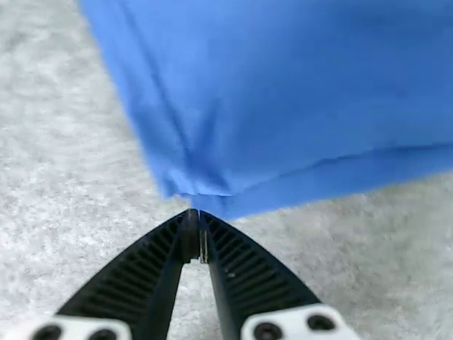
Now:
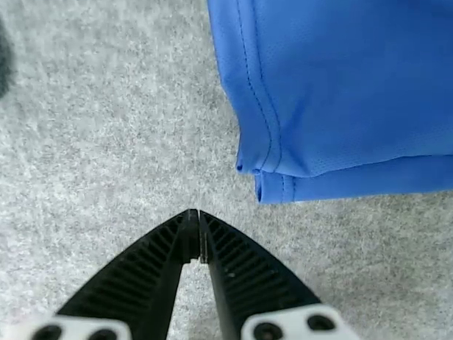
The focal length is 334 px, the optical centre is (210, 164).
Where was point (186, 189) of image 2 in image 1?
[128, 221]
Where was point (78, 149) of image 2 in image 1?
[14, 198]
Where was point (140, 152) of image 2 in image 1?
[74, 192]
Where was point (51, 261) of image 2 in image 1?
[13, 310]
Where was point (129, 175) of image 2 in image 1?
[69, 216]
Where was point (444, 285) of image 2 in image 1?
[416, 286]
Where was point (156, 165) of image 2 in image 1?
[92, 202]
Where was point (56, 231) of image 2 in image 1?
[11, 280]
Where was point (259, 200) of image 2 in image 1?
hidden
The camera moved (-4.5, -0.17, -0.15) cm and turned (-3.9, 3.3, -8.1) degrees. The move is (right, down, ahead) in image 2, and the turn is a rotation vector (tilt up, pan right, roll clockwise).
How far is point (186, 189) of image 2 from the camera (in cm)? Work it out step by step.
Match in image 1: (128, 221)
Lens distortion: small
With the camera's turn undone = (128, 221) rotated by (3.9, -3.3, 8.1) degrees = (102, 185)
Parallax in x = 102 - 186 = -84 px
Pixels from centre = 102 - 210 = -108 px
Depth = (focal length * move right - pixels from centre * move ahead) / parallax = (334 * (-4.5) - (-108) * (-0.15)) / (-84) = (-1503 - 16.2) / (-84) = -1519.2 / (-84) = 18.1 cm
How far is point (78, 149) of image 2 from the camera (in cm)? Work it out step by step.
Match in image 1: (14, 198)
Lens distortion: small
With the camera's turn undone = (14, 198) rotated by (3.9, -3.3, 8.1) degrees = (-14, 146)
Parallax in x = -14 - 78 = -92 px
Pixels from centre = -14 - 210 = -224 px
Depth = (focal length * move right - pixels from centre * move ahead) / parallax = (334 * (-4.5) - (-224) * (-0.15)) / (-92) = (-1503 - 33.6) / (-92) = -1536.6 / (-92) = 16.7 cm
